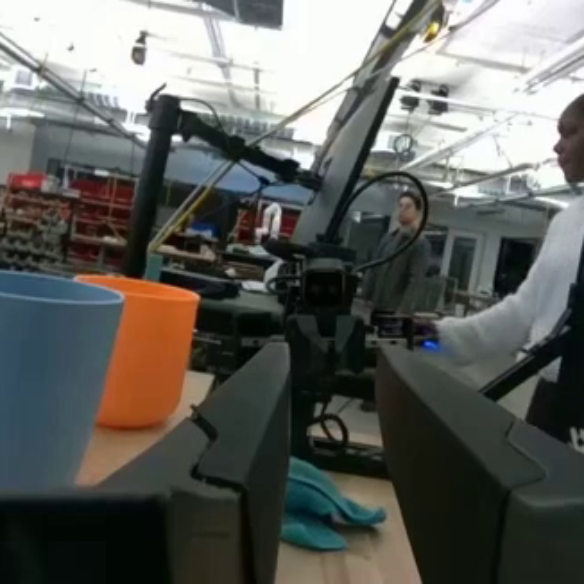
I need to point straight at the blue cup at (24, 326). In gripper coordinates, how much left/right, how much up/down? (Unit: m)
0.108 m to the left; 0.040 m down.
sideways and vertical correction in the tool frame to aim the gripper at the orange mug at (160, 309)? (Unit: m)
0.090 m to the left; 0.098 m down.
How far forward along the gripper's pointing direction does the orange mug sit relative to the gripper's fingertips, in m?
0.246 m.
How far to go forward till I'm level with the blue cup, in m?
0.101 m.
